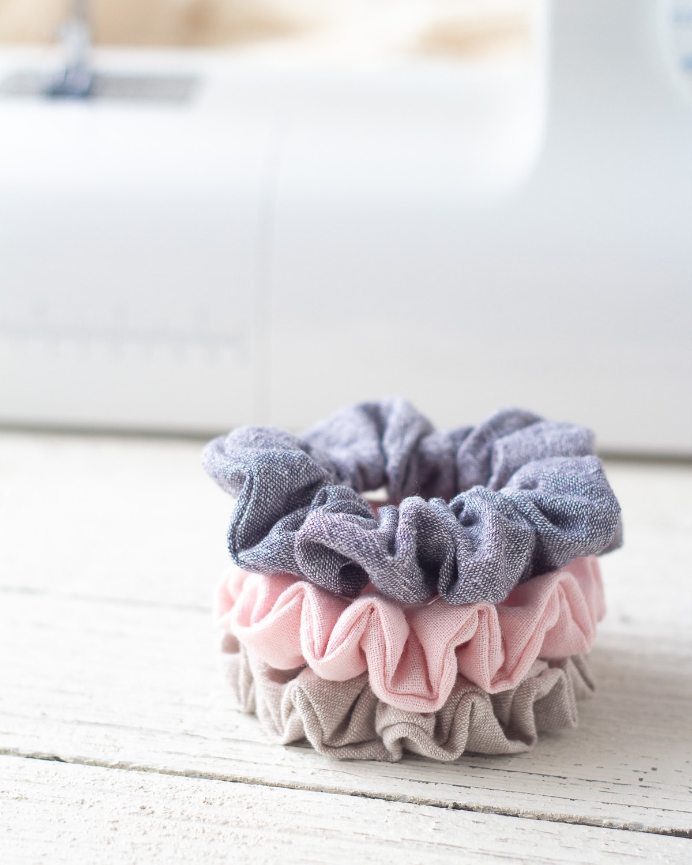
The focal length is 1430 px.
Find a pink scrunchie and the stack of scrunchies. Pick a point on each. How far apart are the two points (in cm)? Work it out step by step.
Pink scrunchie: pixel (414, 631), depth ~ 35.7 cm
Stack of scrunchies: pixel (412, 579), depth ~ 34.2 cm
Gap across the image ~ 1.5 cm
Depth gap = 35.7 - 34.2 = 1.5 cm
Distance = sqrt(gap across the image**2 + depth gap**2) = sqrt(1.5**2 + 1.5**2) = 2.1 cm
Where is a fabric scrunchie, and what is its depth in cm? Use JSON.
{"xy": [439, 514], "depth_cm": 35.1}
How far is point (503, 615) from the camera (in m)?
0.359
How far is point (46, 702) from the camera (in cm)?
38.9
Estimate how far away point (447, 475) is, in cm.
42.3
